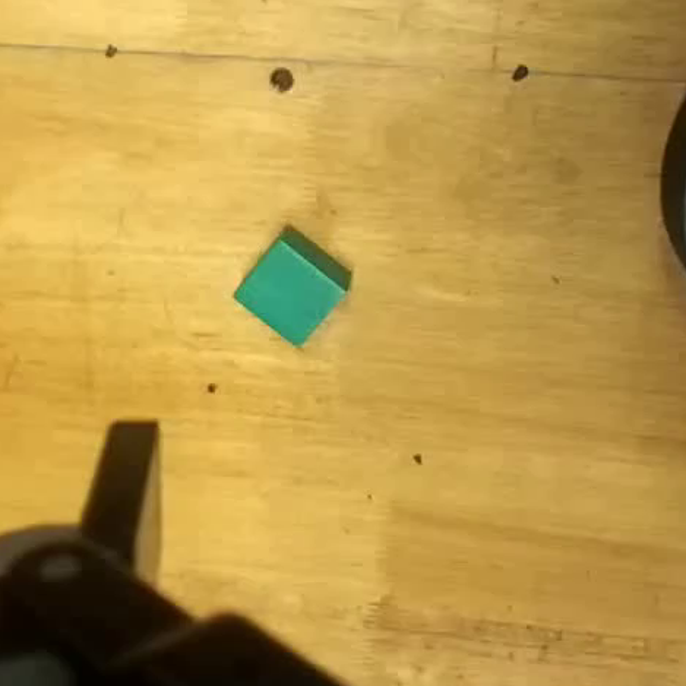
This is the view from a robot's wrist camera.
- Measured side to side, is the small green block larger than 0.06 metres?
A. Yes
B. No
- B. No
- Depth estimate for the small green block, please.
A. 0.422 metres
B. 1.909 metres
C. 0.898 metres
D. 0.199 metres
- A. 0.422 metres
